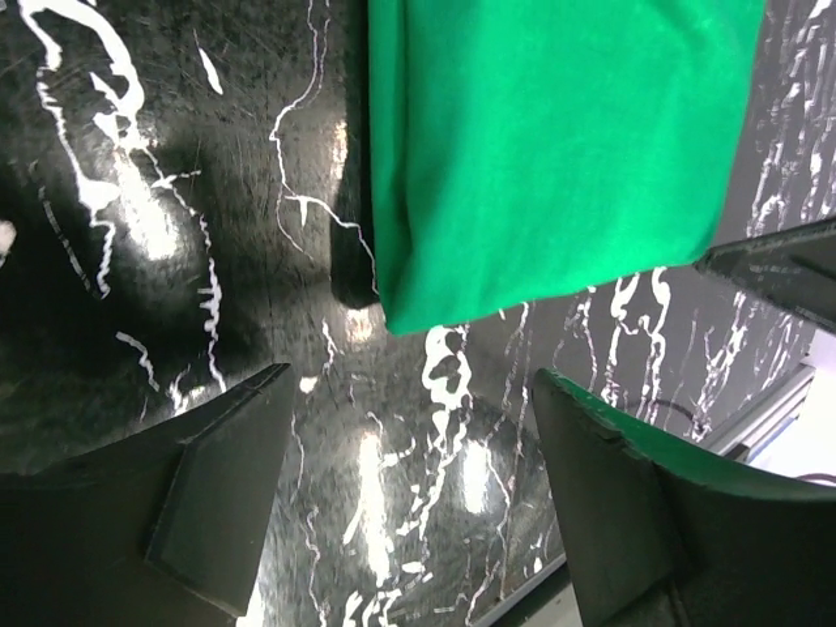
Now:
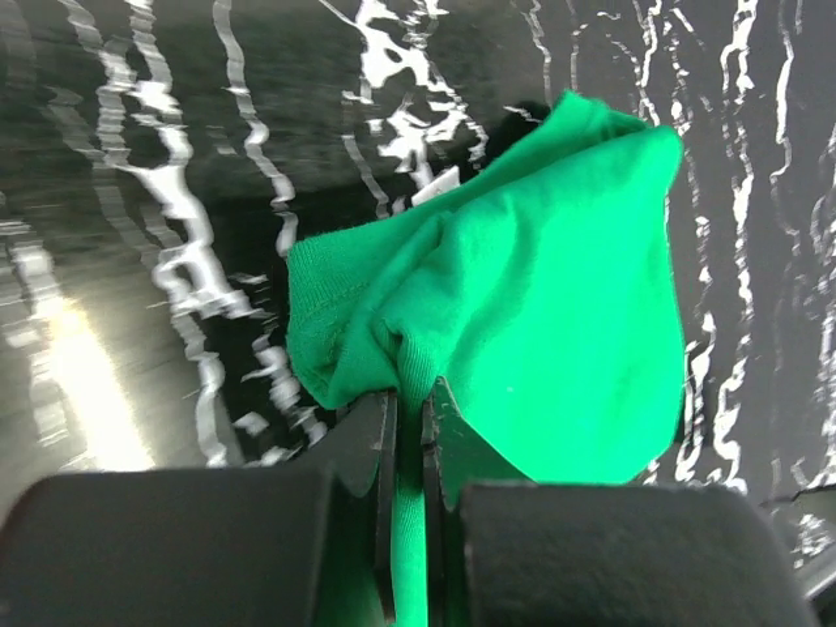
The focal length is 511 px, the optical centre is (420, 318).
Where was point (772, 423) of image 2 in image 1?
[702, 274]
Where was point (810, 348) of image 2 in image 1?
[748, 190]
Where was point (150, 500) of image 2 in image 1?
on the gripper
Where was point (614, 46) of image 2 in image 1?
out of view
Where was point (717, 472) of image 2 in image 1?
[648, 318]
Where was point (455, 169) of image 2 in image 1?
out of view
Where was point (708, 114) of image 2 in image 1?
out of view
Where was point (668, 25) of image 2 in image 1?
out of view
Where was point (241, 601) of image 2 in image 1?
on the gripper
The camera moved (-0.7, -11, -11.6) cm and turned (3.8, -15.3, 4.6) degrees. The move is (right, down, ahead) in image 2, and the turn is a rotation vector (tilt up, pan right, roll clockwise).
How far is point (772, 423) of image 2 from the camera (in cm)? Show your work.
In image 1: (702, 274)
Lens distortion: small
With the camera's turn undone = (702, 274) rotated by (-3.8, 15.3, -4.6) degrees = (910, 269)
Shift in y = 269 - 423 = -154 px
Pixels from centre = 269 - 318 = -49 px
Depth = (focal length × move down - pixels from centre × move ahead) / shift = (511 × (-11) - (-49) × (-11.6)) / (-154) = (-5621 - 568.4) / (-154) = -6189.4 / (-154) = 40.2 cm
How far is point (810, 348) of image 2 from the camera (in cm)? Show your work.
In image 1: (748, 190)
Lens distortion: small
With the camera's turn undone = (748, 190) rotated by (-3.8, 15.3, -4.6) degrees = (963, 161)
Shift in y = 161 - 348 = -187 px
Pixels from centre = 161 - 318 = -157 px
Depth = (focal length × move down - pixels from centre × move ahead) / shift = (511 × (-11) - (-157) × (-11.6)) / (-187) = (-5621 - 1821.2) / (-187) = -7442.2 / (-187) = 39.8 cm
